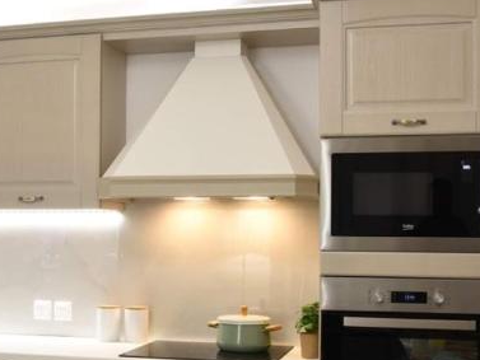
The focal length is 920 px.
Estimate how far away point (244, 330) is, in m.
3.621
